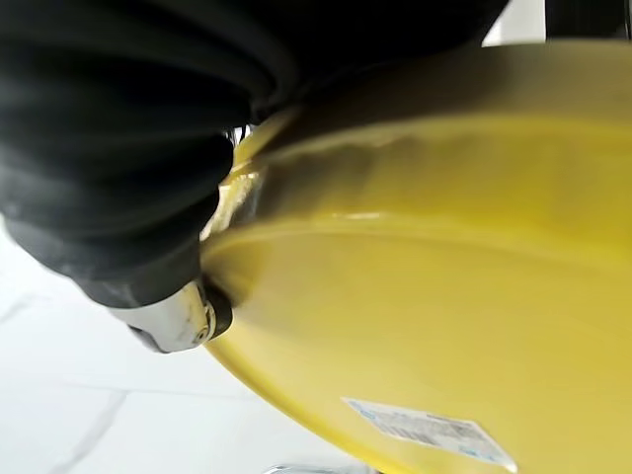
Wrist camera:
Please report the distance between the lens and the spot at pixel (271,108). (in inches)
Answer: 2.8 in.
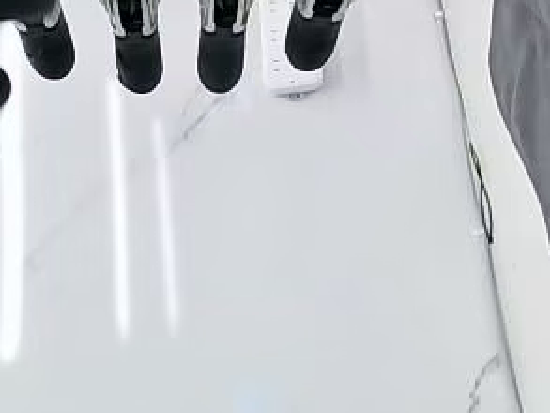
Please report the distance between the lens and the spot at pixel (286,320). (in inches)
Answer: 27.8 in.
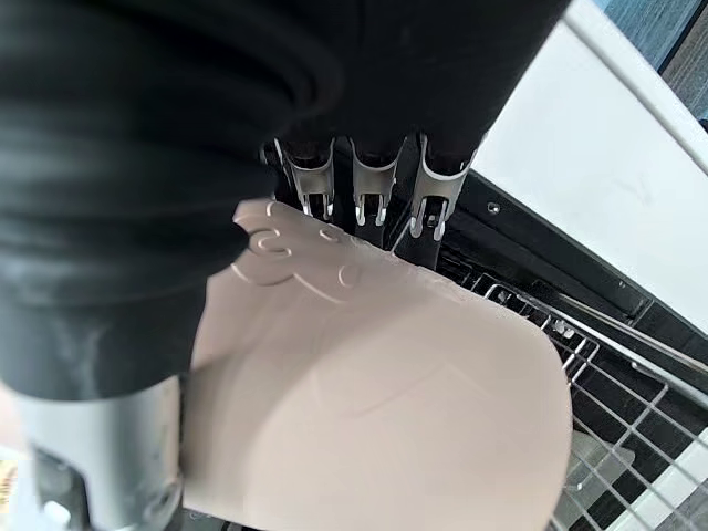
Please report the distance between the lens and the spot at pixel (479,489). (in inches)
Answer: 3.6 in.
